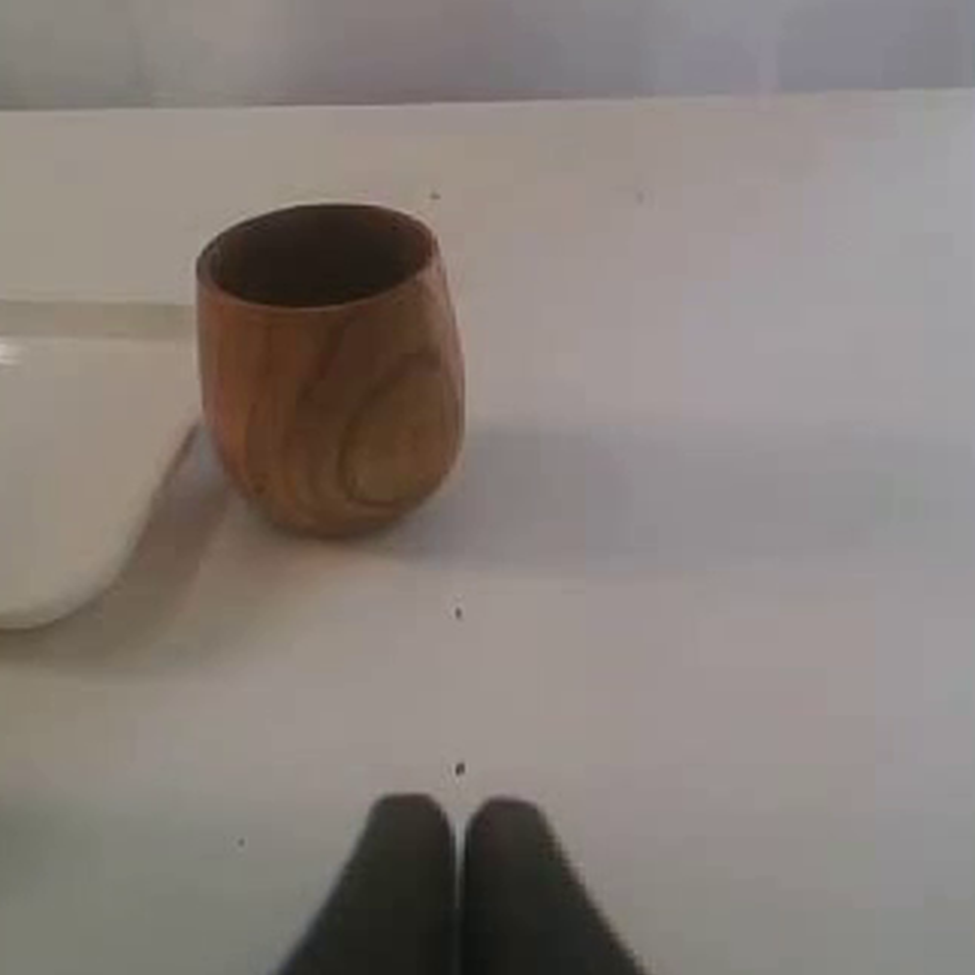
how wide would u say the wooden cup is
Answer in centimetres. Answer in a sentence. Measured across, the wooden cup comes to 7.3 cm.
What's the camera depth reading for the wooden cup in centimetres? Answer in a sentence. The distance between the lens and the wooden cup is 38.9 cm.
